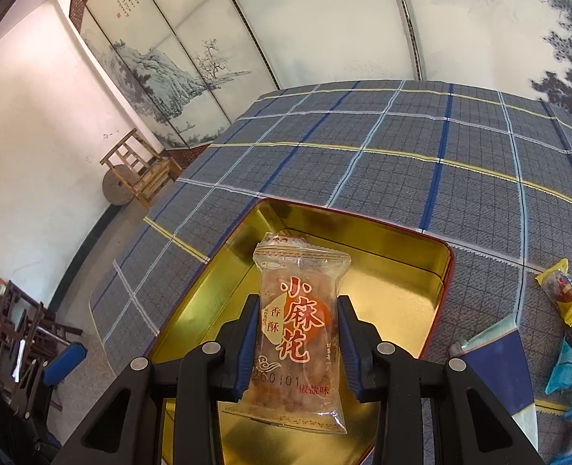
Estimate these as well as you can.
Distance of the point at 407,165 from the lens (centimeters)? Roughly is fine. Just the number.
25

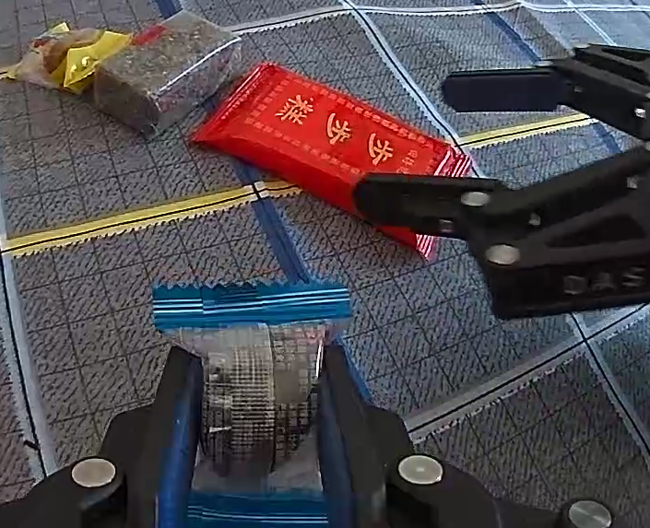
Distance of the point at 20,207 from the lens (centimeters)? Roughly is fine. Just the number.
20

